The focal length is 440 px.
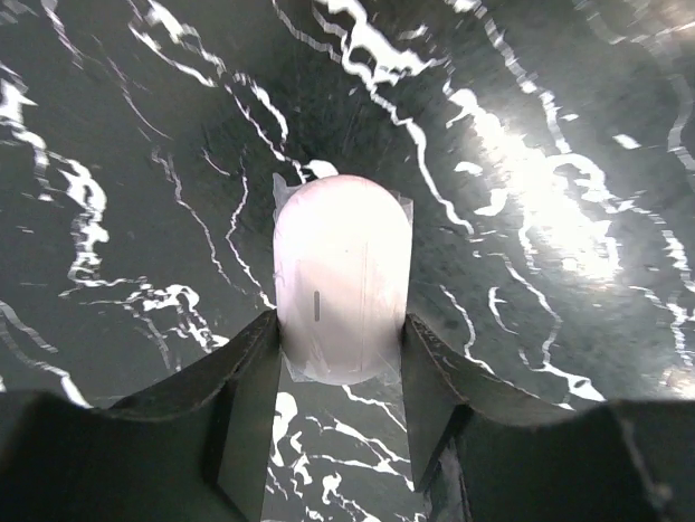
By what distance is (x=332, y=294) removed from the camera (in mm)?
122

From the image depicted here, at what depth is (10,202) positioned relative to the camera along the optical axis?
22.4cm

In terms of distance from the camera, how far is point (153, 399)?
72 millimetres

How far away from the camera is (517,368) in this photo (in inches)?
8.90

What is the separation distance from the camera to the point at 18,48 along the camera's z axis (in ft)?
0.668

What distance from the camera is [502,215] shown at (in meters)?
0.206

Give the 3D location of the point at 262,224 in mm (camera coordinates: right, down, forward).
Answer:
(-42, -18, 216)

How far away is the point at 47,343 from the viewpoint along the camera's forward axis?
9.66 inches

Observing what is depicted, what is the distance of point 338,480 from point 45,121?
24.8 cm

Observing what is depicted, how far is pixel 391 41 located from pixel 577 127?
91mm

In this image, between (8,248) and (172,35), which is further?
(8,248)

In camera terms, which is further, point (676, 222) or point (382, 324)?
point (676, 222)

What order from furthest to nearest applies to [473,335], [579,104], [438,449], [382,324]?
[473,335], [579,104], [382,324], [438,449]

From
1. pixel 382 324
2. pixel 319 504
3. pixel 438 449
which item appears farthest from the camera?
pixel 319 504

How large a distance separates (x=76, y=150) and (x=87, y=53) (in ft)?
0.151

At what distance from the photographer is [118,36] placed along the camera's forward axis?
7.82 inches

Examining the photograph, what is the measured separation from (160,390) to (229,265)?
149mm

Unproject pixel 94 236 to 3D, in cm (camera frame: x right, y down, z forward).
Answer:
(-13.2, -1.3, 22.6)

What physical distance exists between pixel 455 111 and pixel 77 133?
7.16 inches

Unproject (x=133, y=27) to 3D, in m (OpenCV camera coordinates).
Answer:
(-0.097, -0.106, 0.197)

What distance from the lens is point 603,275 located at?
8.25 inches

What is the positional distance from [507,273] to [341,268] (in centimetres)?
12.3
